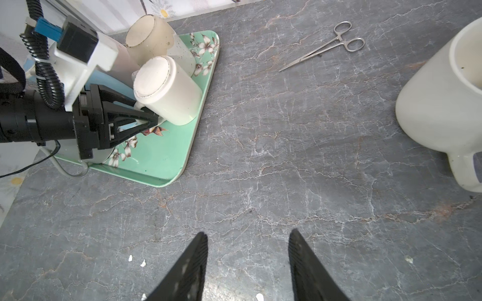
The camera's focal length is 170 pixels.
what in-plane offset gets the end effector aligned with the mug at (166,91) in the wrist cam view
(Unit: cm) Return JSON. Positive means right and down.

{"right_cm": -11.6, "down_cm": -3.9}

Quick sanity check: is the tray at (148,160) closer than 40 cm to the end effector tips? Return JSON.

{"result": true}

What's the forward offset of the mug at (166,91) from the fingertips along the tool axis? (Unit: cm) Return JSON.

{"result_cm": 20.0}

